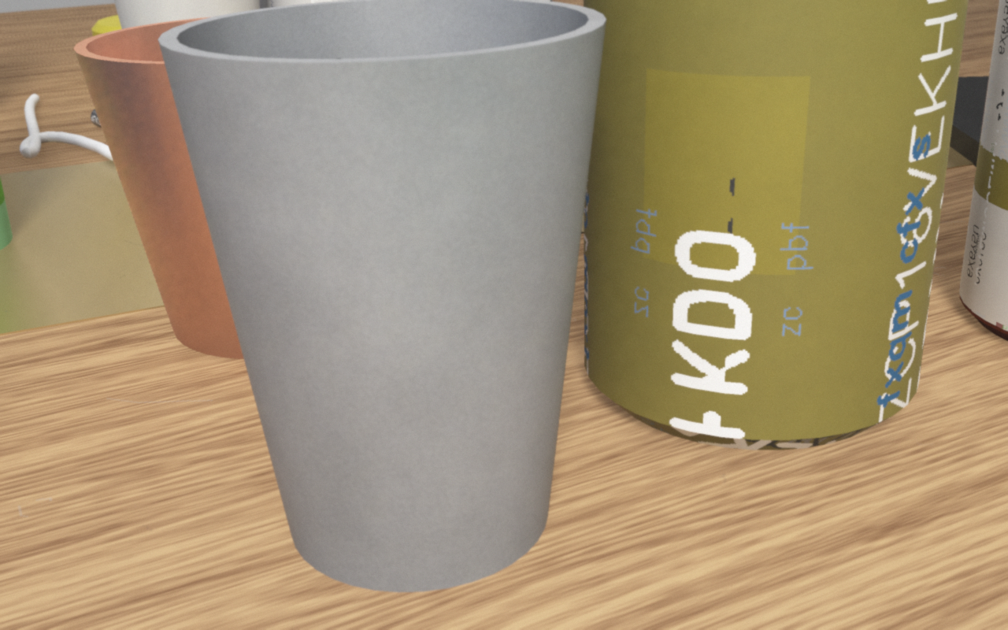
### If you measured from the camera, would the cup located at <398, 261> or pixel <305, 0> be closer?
the cup located at <398, 261>

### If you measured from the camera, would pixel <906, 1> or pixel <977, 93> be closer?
pixel <906, 1>

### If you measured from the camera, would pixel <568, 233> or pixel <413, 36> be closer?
pixel <568, 233>

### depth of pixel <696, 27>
8.5 in

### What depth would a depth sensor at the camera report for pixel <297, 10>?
8.7 in

